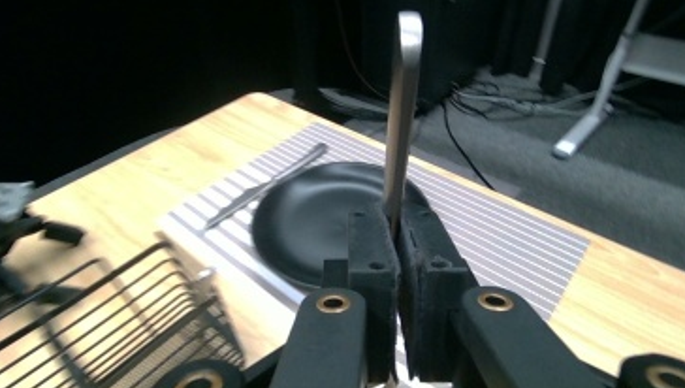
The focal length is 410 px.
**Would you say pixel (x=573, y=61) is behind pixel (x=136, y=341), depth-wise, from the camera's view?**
Yes.

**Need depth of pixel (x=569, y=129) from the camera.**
Its depth is about 179 cm.

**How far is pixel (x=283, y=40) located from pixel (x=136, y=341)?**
~153 cm

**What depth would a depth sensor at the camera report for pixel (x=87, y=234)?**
Roughly 52 cm from the viewpoint.

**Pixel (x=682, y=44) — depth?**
Roughly 168 cm from the viewpoint.

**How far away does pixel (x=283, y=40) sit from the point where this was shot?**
Close to 172 cm.

